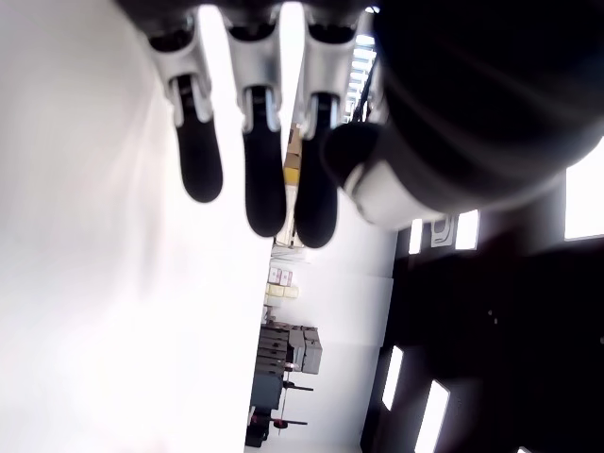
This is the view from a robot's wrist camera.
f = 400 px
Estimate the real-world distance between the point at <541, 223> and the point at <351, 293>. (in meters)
Best guess: 2.67m.
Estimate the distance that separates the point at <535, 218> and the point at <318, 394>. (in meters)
About 3.48m.
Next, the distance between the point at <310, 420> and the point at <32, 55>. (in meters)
Close to 5.42m.
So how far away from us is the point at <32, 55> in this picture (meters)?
It's roughly 0.06m from the lens.
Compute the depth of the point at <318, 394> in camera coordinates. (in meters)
I'd say 4.86m.
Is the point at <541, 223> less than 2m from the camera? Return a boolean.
false
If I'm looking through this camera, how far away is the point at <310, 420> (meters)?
4.85m, roughly.
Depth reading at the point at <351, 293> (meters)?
4.90m.
